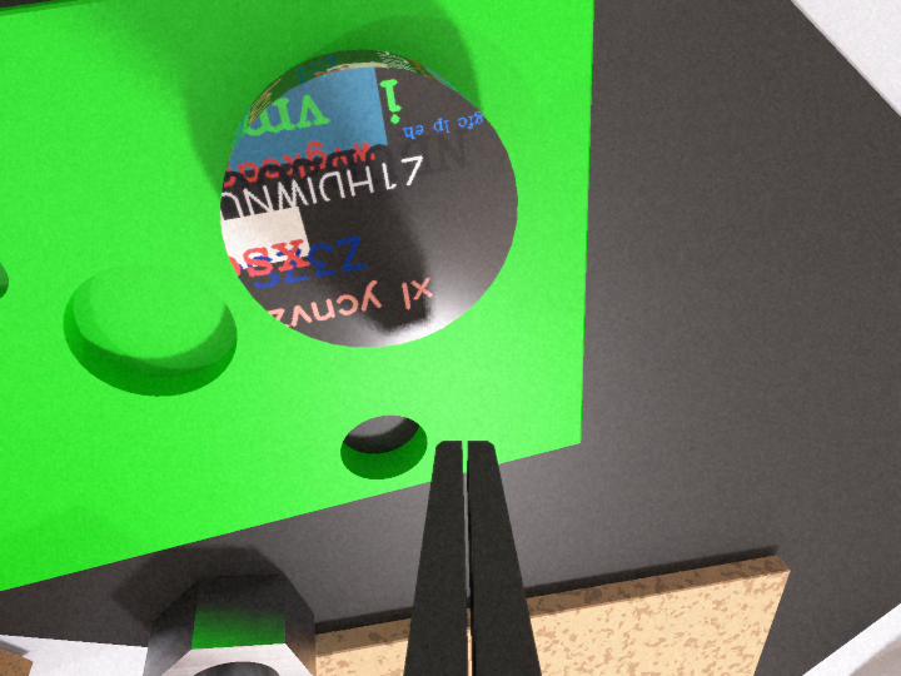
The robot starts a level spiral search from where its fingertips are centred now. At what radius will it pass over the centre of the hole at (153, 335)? approx. 0.05 m
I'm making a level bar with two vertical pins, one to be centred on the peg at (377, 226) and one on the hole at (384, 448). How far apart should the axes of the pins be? approx. 0.06 m
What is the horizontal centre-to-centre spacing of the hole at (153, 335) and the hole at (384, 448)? approx. 0.06 m
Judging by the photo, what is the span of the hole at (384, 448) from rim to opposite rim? approx. 0.02 m
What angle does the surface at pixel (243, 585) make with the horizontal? approx. 90°
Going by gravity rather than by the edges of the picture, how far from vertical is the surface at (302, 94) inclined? approx. 90°
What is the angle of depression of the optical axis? approx. 53°
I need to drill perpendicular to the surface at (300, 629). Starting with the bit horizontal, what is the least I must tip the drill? approx. 0°
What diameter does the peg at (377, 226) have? approx. 0.05 m
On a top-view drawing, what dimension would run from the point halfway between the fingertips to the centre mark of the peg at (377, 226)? approx. 0.03 m
